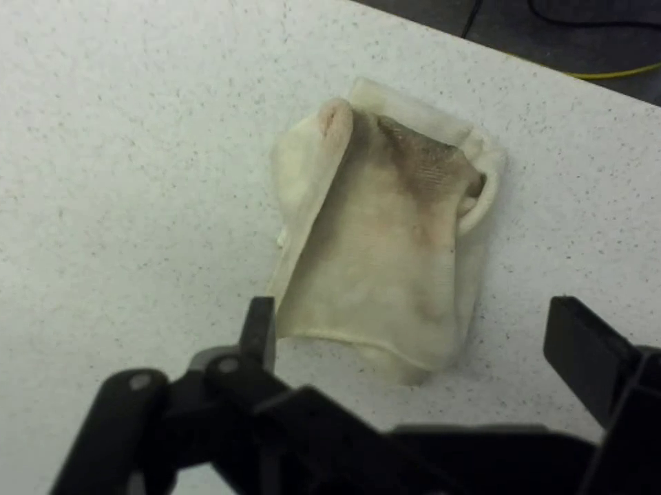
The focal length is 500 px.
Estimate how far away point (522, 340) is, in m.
0.33
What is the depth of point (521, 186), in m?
0.30
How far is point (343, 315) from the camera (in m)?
0.33
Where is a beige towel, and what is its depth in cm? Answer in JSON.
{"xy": [387, 169], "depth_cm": 28.8}
